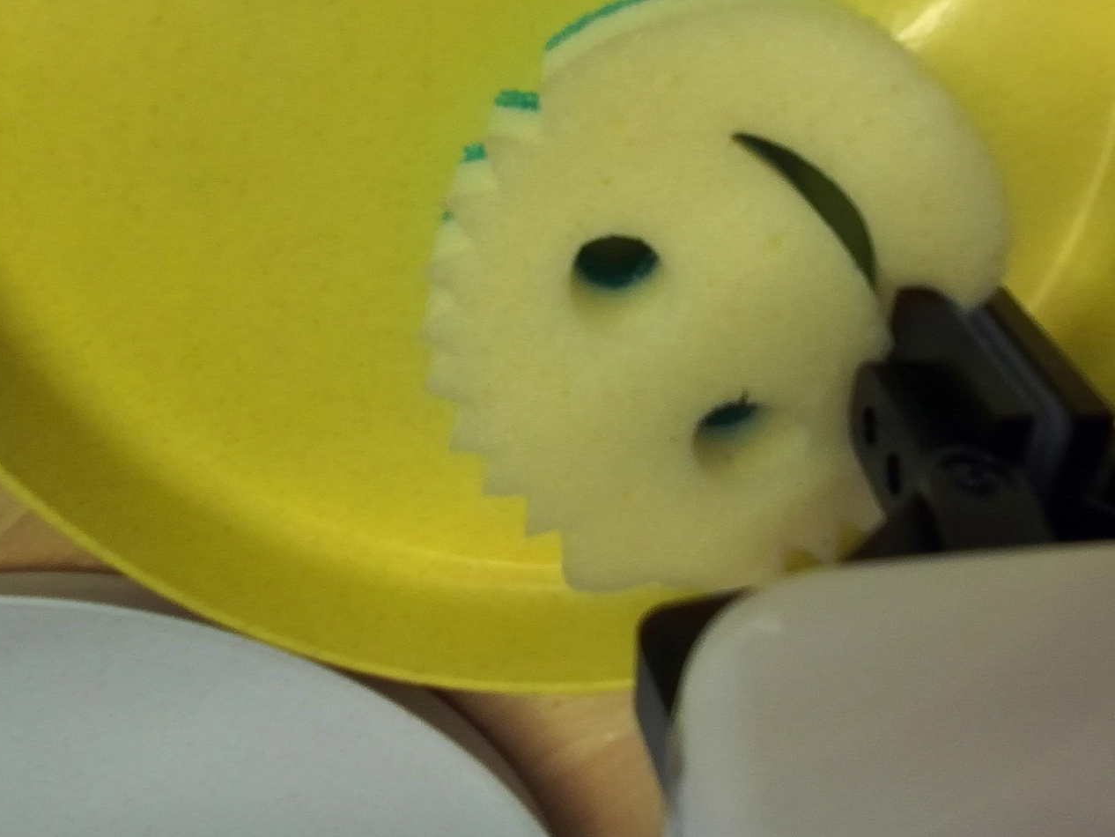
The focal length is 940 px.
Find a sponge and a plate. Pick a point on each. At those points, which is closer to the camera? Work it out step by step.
Sponge: at (687, 335), depth ≈ 15.1 cm
Plate: at (174, 218), depth ≈ 17.9 cm
Depths: 15.1 < 17.9
Answer: sponge
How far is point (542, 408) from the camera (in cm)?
15.7
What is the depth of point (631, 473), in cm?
16.2
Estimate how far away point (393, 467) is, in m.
0.204
